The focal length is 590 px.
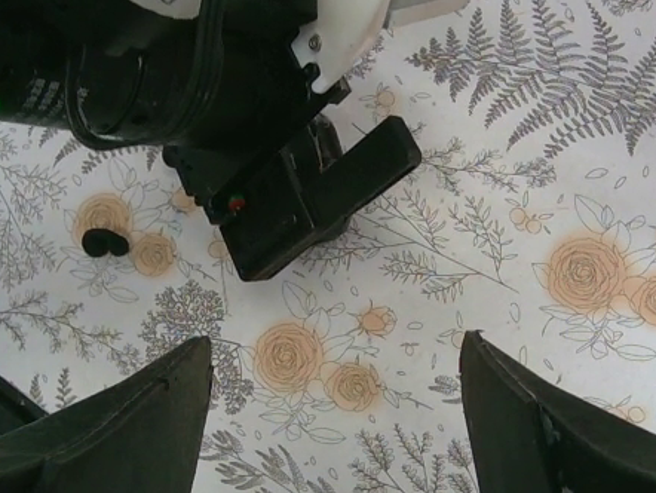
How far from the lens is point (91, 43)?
0.514 ft

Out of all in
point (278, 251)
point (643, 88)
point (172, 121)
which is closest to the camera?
point (172, 121)

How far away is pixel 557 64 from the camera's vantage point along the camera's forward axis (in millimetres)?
342

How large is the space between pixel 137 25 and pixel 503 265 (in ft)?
0.773

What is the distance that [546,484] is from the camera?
0.086 metres

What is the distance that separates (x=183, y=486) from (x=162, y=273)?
246mm

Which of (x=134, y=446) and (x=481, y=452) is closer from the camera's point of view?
(x=134, y=446)

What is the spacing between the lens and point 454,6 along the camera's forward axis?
217mm

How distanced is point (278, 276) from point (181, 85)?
0.532ft

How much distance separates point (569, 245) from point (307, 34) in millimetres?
188

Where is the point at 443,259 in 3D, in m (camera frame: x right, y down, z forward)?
(0.065, 0.007, 0.329)

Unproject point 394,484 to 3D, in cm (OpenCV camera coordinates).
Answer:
(3.6, 12.9, 30.8)

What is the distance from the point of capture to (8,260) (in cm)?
37.7

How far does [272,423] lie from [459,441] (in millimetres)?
104

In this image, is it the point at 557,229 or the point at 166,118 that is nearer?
the point at 166,118

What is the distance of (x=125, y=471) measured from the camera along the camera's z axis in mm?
91

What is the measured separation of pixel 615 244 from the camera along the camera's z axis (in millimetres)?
315

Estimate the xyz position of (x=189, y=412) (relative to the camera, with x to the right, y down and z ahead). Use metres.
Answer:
(-0.030, 0.036, 0.127)

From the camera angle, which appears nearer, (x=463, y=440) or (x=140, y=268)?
(x=463, y=440)

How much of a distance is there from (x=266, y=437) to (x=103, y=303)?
0.429ft

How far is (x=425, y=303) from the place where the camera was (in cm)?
32.6

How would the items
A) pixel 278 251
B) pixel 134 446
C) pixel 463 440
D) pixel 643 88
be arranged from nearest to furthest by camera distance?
pixel 134 446 < pixel 278 251 < pixel 463 440 < pixel 643 88

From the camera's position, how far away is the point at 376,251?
337 mm
